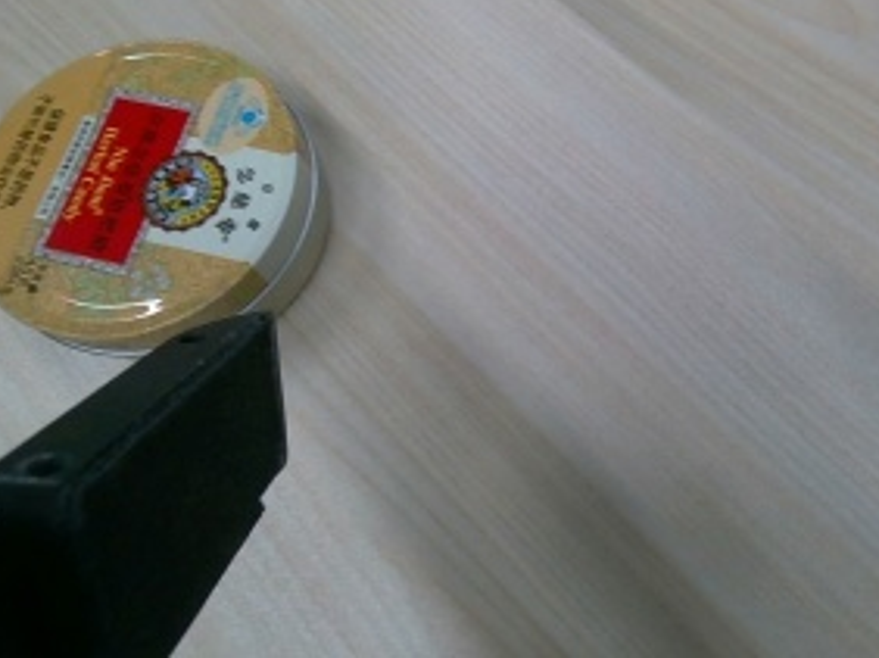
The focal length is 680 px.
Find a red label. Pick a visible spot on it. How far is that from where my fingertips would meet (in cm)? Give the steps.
Where the fingertips would meet: at (594, 322), depth ≈ 11.2 cm
Red label: at (98, 219), depth ≈ 13.8 cm
Forward = object depth − fingertip depth = 13.8 − 11.2 = 2.6 cm
Right of the fingertips ≈ -10.0 cm
Down from the fingertips ≈ -2.0 cm
Straight-line distance = √(forward² + right² + down²) = √(2.6² + (-10.0)² + (-2.0)²) = 10.5 cm
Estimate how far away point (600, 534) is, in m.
0.139
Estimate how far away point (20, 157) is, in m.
0.143
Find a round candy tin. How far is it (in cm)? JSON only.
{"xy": [144, 198], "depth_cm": 13.9}
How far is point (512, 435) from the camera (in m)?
0.146
